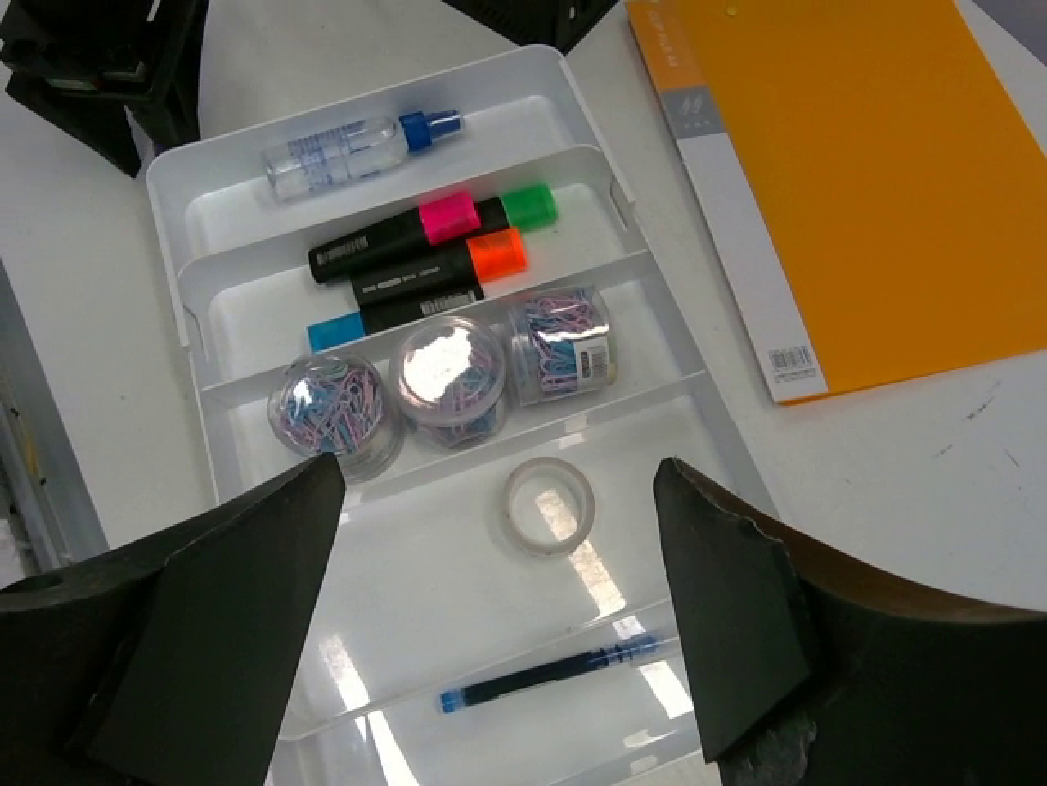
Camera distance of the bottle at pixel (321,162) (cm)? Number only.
40.3

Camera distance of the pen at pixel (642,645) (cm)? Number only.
32.8

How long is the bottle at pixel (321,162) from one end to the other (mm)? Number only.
129

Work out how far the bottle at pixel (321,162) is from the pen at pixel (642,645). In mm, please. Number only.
343

